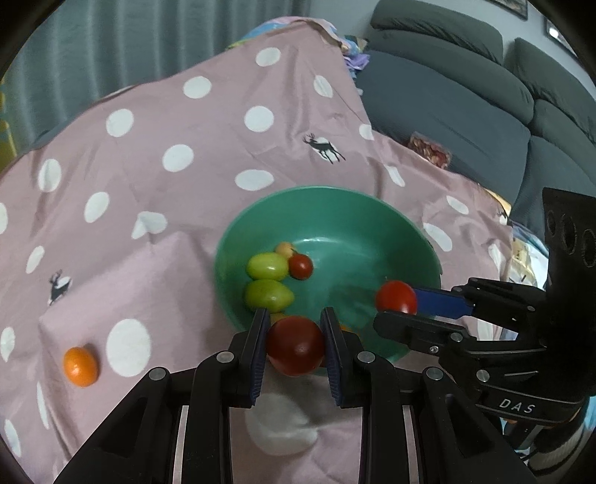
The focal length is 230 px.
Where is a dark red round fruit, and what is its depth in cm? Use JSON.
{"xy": [298, 264], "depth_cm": 25.5}
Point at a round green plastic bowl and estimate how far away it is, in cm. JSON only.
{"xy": [358, 242], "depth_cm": 28.6}
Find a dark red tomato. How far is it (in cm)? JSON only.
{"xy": [294, 340], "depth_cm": 9.9}
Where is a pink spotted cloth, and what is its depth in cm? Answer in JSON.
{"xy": [129, 202], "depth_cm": 33.5}
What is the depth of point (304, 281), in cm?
26.5
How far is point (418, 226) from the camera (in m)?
0.357
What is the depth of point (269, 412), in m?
0.155
